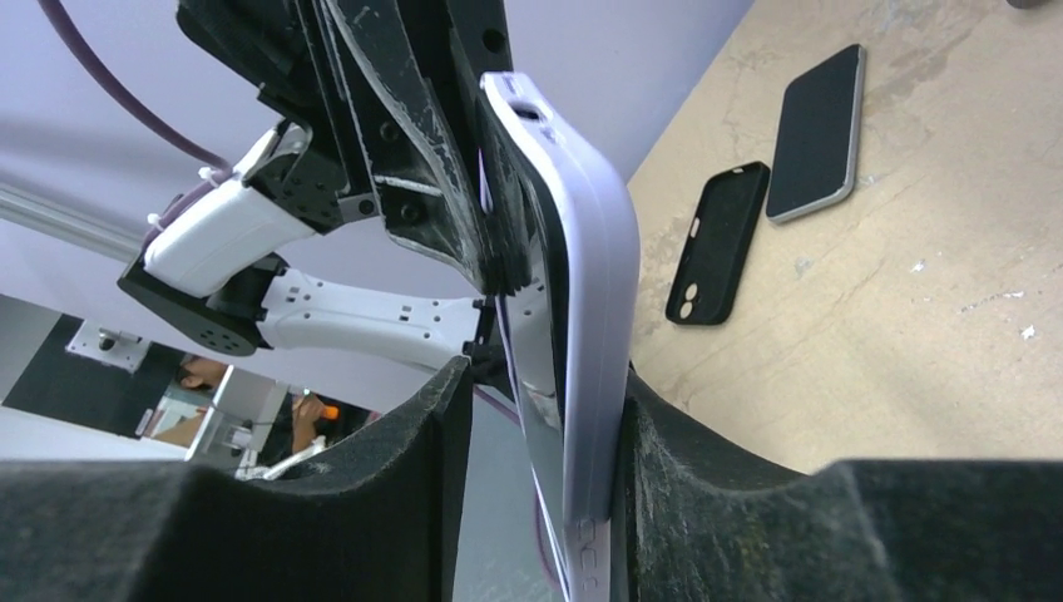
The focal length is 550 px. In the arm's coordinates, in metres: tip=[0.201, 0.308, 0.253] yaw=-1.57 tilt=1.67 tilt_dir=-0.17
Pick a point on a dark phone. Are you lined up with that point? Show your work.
Dark phone: at (814, 168)
Spot straight below the gripper: (1015, 567)
Error right in the image: about 0.045 m, ignoring height (the point only appears left of the landing spot because of the viewpoint)
Error up in the image: about 0.276 m
Image right, in the arm's axes = (cos(yaw), sin(yaw)) = (cos(-1.57), sin(-1.57)) = (0.001, -1.000)
Image up, in the arm's axes = (-sin(yaw), cos(yaw)) = (1.000, 0.001)
Move = error right * image right + error up * image up = 0.045 * (0.001, -1.000) + 0.276 * (1.000, 0.001) = (0.276, -0.045) m
Target = tip + move = (0.201, 0.308) + (0.276, -0.045) = (0.477, 0.263) m
Length of the move = sqrt(0.276^2 + (-0.045)^2) = 0.280 m
Lined up (within 0.02 m)? 0.280 >= 0.02, so no
